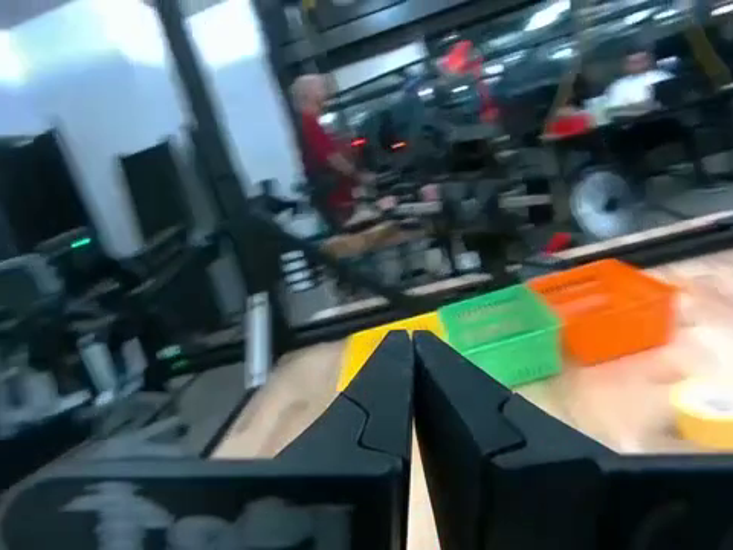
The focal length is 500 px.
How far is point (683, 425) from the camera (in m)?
0.36
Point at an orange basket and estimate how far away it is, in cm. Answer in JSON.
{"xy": [587, 287], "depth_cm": 61.2}
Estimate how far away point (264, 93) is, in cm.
280.9
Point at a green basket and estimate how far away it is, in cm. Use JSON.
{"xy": [503, 326], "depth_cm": 61.2}
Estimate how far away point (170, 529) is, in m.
0.03
